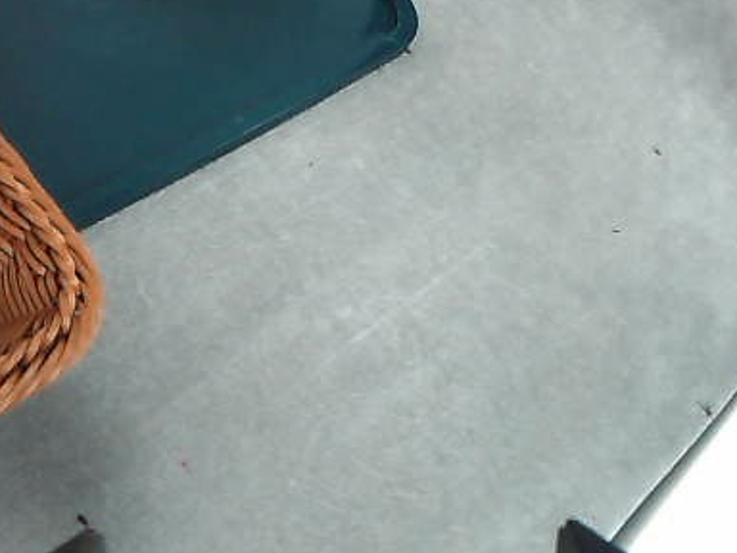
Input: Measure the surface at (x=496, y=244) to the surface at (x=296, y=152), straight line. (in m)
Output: 0.114 m
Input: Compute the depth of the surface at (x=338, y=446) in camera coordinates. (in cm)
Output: 36.9 cm
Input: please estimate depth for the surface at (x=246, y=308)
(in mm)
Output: 379 mm
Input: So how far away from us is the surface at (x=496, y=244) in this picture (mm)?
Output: 456 mm
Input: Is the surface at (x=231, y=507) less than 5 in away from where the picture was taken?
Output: no
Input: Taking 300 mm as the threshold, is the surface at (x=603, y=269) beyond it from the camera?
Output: yes
